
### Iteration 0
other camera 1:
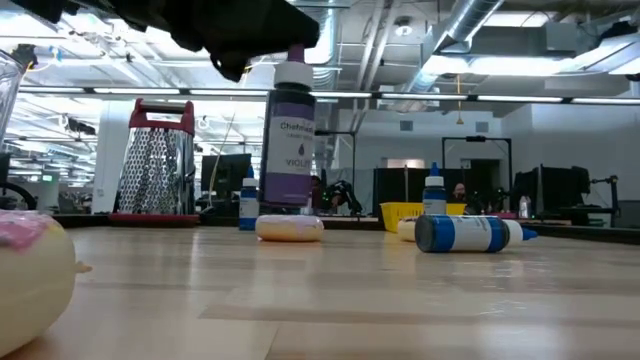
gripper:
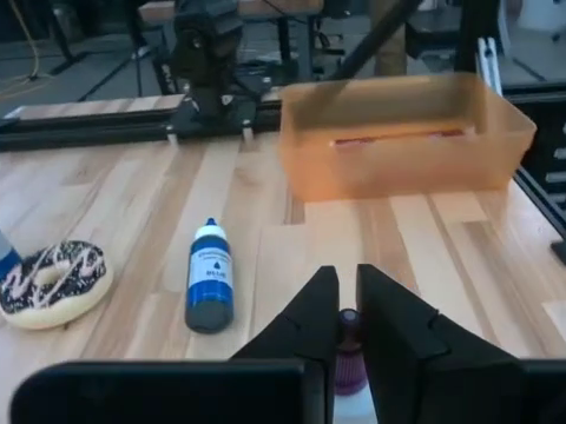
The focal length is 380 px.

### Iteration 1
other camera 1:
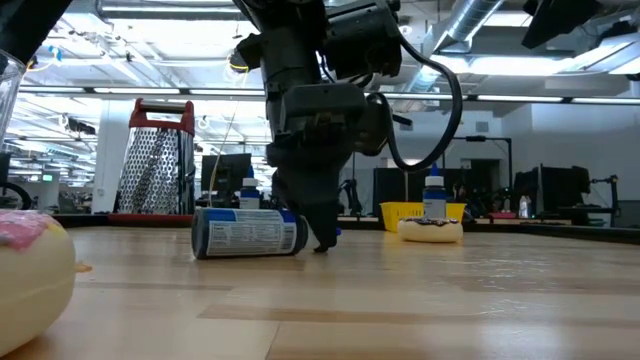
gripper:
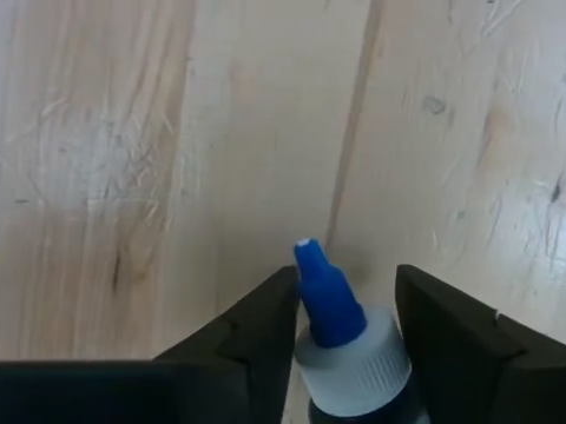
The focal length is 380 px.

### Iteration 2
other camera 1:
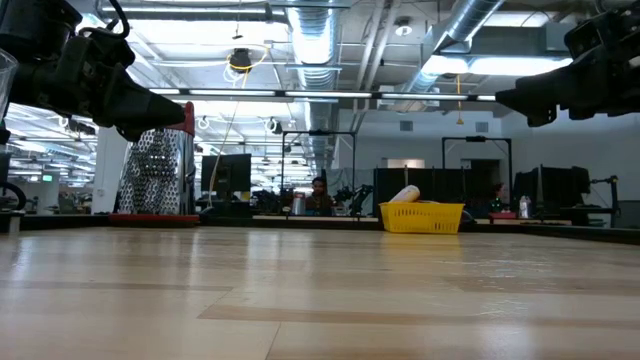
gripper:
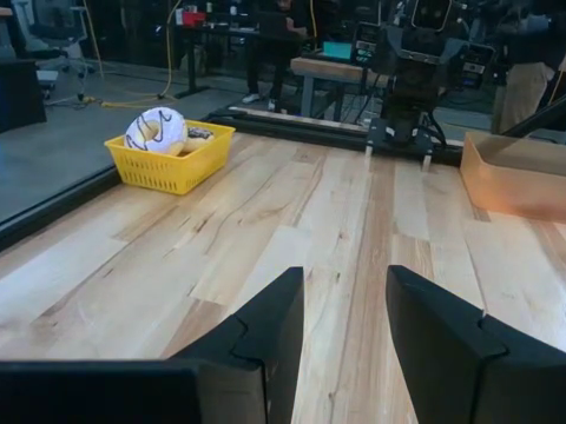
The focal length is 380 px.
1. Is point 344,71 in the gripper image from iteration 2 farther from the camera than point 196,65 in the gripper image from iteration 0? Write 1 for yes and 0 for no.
1
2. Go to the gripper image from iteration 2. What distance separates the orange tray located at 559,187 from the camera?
approximately 18.8in
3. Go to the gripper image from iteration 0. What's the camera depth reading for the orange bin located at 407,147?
approximately 14.2in
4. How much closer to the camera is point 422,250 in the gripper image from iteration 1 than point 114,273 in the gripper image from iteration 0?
9.6in
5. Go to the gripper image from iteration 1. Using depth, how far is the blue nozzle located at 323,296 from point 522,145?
approximately 3.1in
